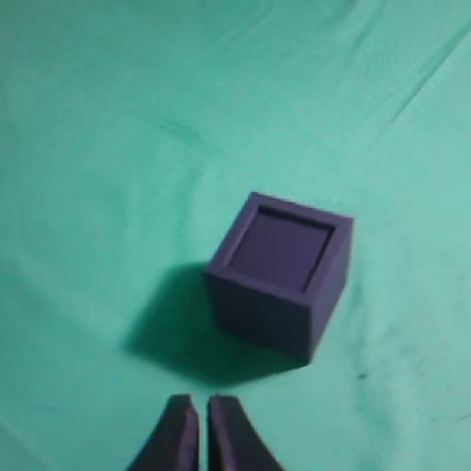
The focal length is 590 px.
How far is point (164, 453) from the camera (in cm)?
9.1
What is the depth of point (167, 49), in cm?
71.3
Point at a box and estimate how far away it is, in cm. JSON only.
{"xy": [275, 275], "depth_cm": 40.5}
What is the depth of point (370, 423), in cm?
41.4
